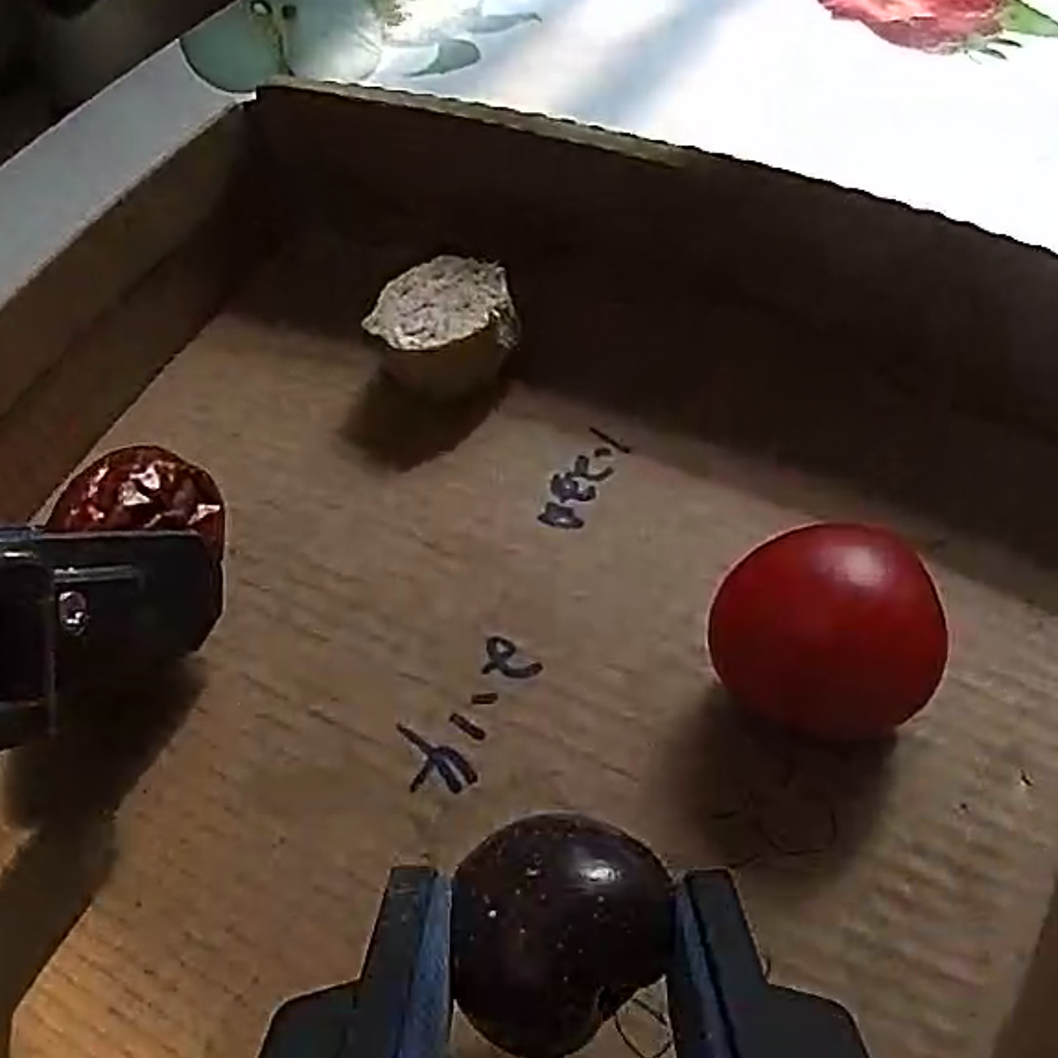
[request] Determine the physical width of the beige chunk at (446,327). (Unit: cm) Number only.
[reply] 2.4
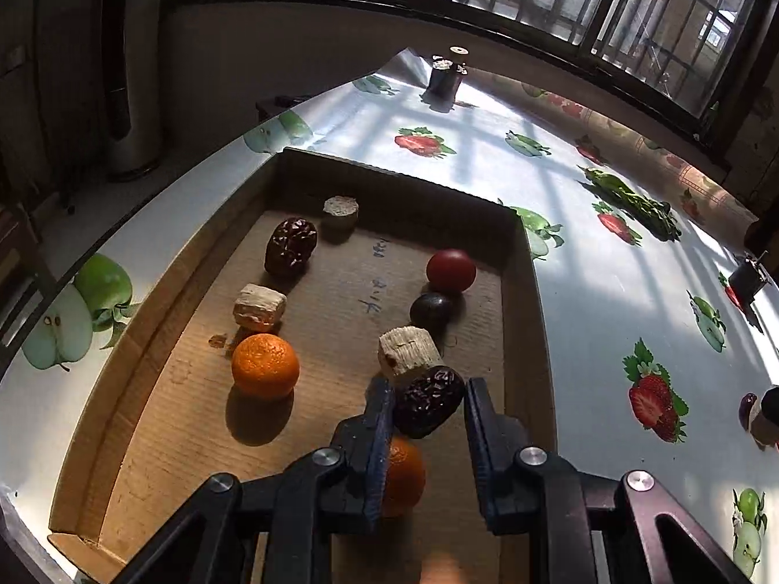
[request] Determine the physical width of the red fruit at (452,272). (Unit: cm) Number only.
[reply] 3.2
